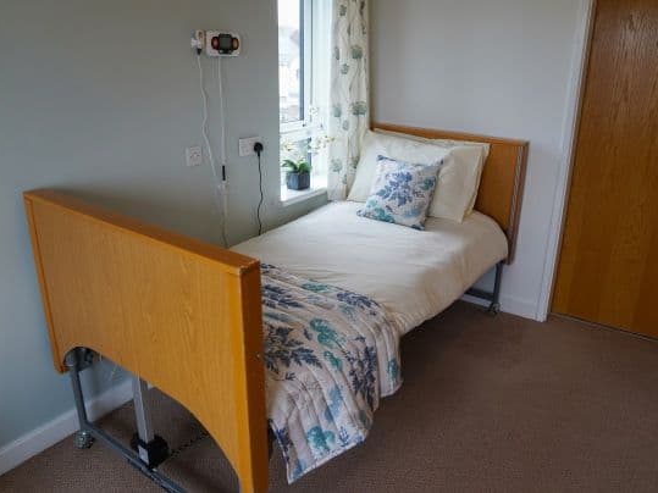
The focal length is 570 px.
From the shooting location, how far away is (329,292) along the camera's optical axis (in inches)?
82.6

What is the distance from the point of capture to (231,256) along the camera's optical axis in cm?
134

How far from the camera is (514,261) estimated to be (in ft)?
10.3

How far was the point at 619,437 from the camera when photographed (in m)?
2.24

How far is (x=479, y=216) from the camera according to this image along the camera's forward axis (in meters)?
3.03

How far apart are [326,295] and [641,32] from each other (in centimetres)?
191

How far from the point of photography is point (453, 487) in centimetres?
198

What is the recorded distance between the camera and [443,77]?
10.1 feet

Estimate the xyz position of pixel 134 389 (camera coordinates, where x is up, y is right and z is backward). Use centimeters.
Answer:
(-46, -63, -184)

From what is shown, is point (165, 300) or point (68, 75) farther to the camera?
point (68, 75)

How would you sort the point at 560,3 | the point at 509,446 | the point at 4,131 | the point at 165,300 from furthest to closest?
the point at 560,3 > the point at 509,446 > the point at 4,131 > the point at 165,300

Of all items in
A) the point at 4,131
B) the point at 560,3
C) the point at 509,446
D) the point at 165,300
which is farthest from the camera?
the point at 560,3

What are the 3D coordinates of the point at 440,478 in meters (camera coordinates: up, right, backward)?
(-0.83, 0.40, -2.02)

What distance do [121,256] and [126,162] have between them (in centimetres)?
71

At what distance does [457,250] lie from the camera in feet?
8.58

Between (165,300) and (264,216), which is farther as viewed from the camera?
(264,216)

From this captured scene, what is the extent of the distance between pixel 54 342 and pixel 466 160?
2.10 metres

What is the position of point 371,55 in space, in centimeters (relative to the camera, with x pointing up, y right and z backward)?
(112, 25, -330)

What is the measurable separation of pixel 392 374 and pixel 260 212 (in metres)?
1.23

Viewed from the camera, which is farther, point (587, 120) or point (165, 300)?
point (587, 120)

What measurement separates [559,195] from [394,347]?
1.44m

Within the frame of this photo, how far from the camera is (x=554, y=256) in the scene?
303cm

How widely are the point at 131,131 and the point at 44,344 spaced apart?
0.86 m
